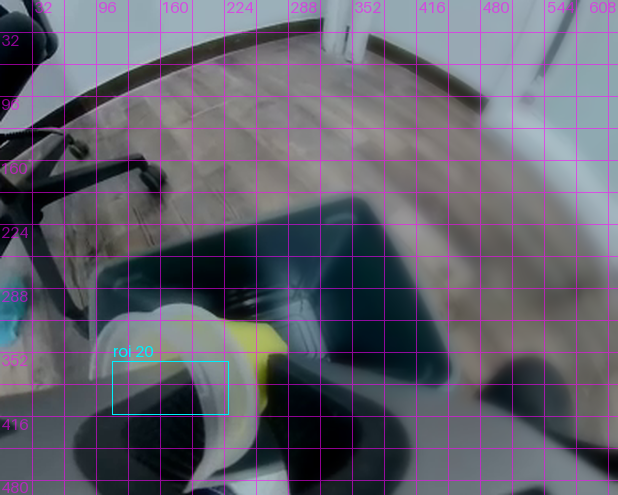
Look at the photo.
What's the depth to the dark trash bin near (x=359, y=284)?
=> 267 mm.
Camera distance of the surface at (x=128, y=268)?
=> 165 mm.
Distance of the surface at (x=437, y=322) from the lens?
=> 176 mm.
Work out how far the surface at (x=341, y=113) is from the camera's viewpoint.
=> 746 mm.
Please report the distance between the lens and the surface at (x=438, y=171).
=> 681 mm.
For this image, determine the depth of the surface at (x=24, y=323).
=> 301 mm.
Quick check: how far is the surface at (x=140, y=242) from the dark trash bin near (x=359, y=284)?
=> 469 mm.
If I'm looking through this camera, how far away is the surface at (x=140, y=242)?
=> 449 mm.
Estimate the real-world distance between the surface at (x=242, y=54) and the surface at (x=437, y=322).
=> 1293 mm.
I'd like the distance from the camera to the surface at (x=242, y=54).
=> 924 mm.
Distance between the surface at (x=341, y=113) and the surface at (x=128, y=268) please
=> 790 mm.
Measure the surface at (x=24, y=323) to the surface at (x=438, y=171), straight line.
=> 1185 mm.
